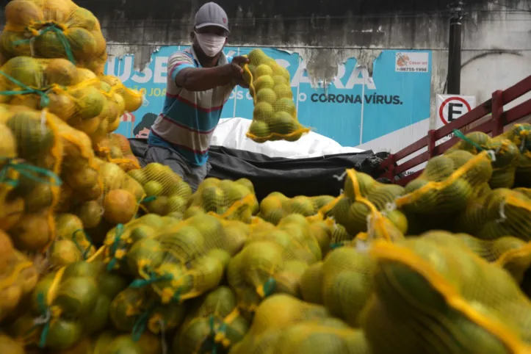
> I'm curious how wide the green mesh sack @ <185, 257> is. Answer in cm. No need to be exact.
24 cm wide.
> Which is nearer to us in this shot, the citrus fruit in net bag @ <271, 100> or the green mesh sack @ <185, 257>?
Going with the green mesh sack.
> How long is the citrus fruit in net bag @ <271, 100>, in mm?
close to 415 mm
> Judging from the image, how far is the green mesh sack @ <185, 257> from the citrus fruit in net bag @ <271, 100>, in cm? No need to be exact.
About 101 cm, straight-line.
